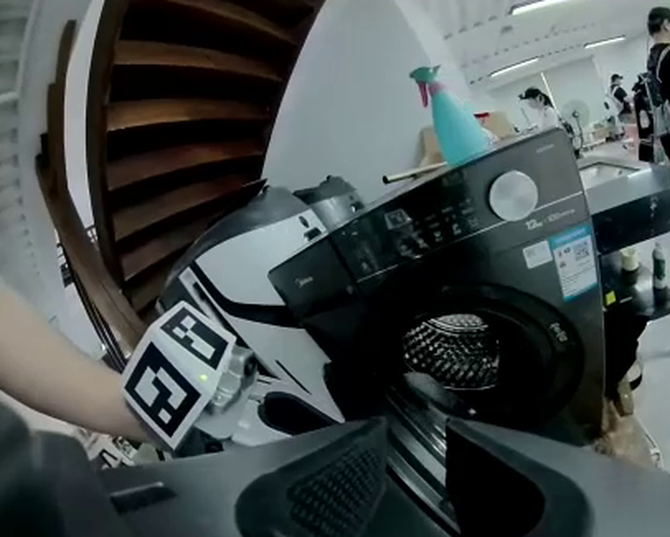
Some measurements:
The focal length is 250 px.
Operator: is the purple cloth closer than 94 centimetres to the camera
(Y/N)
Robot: No purple cloth visible.
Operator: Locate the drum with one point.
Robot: <451, 346>
